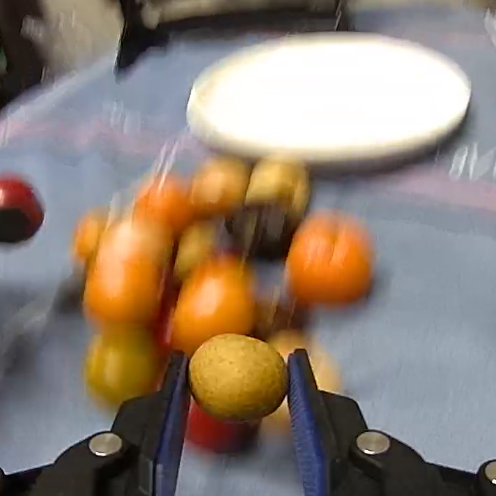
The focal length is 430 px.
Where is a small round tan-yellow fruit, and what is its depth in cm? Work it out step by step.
Position in the image: (237, 376)
Endpoints: (237, 334), (237, 421)
Span in pixels = 421 - 334 = 87 px
Physical span ≈ 2.4 cm
Distance = focal length × physical span / span in pixels = 430 × 2.4 / 87 = 11.9 cm
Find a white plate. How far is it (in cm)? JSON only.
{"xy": [314, 99], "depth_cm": 39.9}
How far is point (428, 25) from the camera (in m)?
0.519
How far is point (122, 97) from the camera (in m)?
0.514
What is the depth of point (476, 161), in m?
0.288
